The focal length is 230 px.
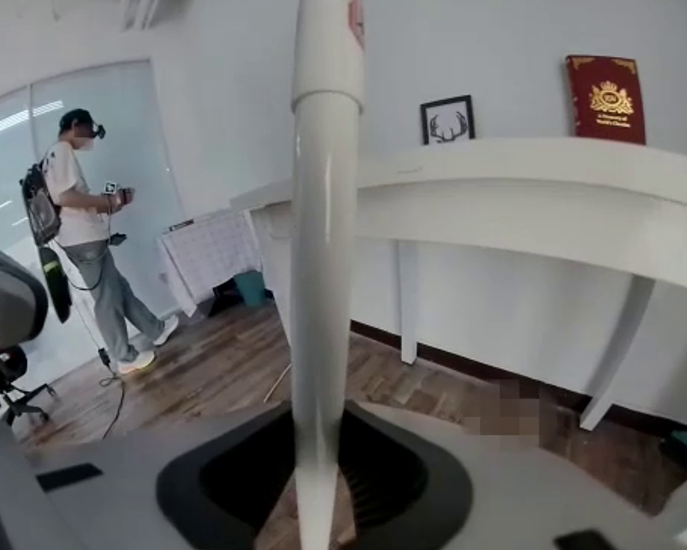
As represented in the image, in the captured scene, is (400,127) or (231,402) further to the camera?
(231,402)

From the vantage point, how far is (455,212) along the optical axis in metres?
0.16

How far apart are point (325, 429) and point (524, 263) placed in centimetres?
72.8

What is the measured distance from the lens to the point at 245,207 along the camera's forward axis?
318mm

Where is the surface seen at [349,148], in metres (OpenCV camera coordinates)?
(0.003, -0.043, 0.073)

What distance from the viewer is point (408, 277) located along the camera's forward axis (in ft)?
2.65

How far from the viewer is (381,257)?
91.8 centimetres

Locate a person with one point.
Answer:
(86,236)

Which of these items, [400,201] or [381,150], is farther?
[381,150]

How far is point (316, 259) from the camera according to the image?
0.07m

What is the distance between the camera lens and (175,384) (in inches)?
36.74

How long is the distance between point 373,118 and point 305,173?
0.81 meters

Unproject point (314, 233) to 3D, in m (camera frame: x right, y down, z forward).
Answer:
(-0.009, -0.014, 0.074)

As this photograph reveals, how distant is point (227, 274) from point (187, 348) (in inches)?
22.90

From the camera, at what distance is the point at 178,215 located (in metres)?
1.71

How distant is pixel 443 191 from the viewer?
151 mm

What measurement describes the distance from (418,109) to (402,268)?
1.692 feet

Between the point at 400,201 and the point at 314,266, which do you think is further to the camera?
the point at 400,201

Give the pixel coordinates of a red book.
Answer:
(603, 100)
